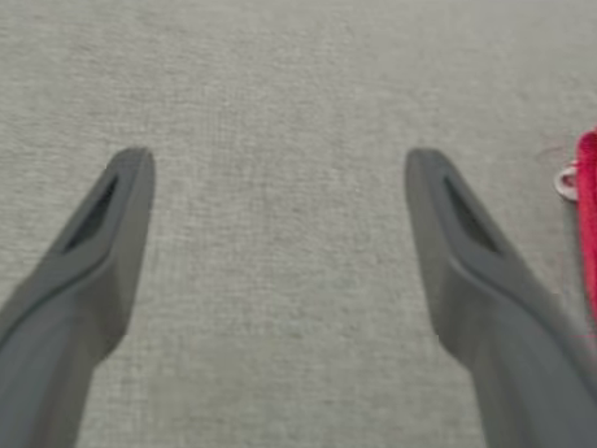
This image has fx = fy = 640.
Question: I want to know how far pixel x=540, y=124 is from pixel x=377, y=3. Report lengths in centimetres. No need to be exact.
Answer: 12

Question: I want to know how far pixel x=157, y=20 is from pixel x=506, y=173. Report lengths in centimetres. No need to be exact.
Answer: 18

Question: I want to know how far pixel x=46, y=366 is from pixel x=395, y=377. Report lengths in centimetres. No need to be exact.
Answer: 14

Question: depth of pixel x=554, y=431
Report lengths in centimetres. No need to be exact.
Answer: 7

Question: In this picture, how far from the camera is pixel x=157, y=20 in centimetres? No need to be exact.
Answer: 30

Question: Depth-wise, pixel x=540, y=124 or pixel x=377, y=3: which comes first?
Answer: pixel x=540, y=124

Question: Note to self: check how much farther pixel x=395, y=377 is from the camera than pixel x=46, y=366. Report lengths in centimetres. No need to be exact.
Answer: 13

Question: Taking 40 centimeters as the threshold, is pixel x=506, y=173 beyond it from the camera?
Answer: No.

